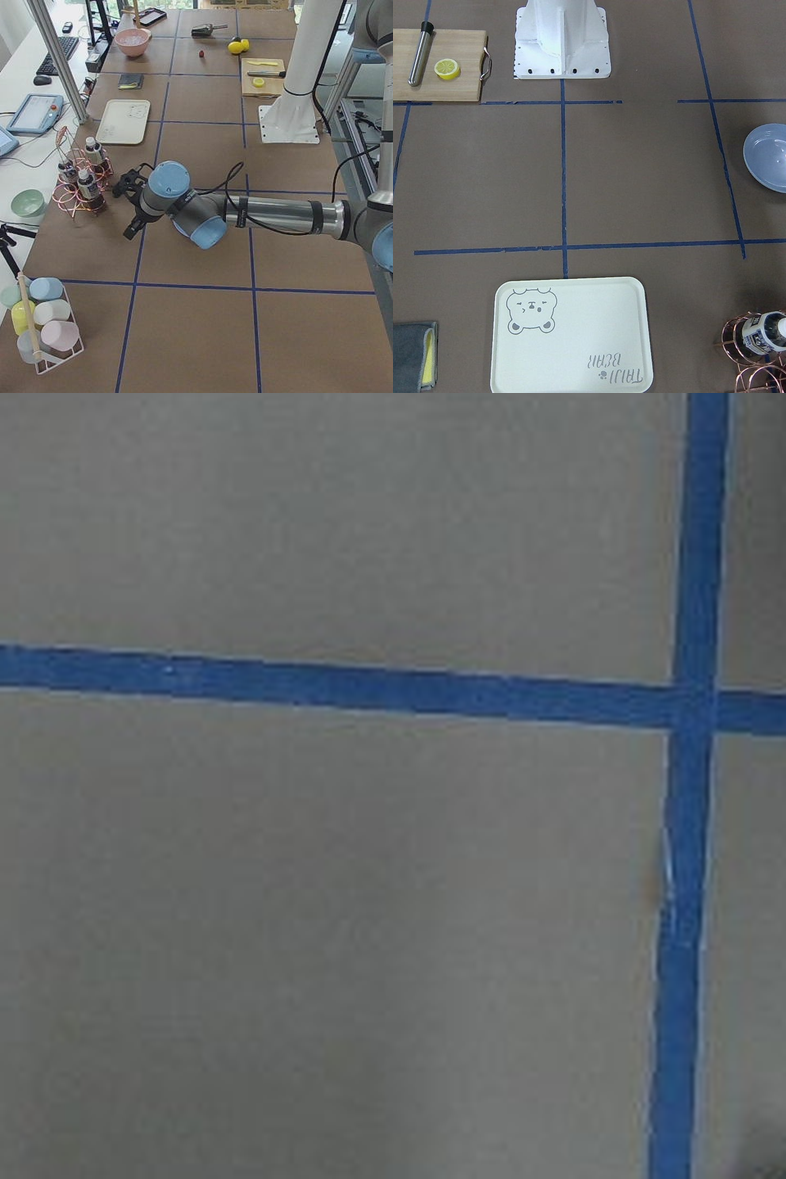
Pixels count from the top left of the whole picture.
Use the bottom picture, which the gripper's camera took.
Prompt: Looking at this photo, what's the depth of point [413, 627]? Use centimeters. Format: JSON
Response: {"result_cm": 42.2}

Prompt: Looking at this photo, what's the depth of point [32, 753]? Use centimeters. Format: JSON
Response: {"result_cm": 42.5}

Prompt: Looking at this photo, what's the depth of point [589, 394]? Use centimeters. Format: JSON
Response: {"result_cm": 42.5}

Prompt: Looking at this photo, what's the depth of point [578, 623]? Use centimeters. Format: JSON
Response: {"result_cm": 42.0}

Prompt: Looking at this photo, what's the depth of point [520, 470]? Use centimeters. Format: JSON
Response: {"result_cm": 42.4}

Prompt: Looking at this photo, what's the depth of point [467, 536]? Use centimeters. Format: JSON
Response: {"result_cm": 42.3}

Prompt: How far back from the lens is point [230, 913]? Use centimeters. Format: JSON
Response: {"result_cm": 41.9}

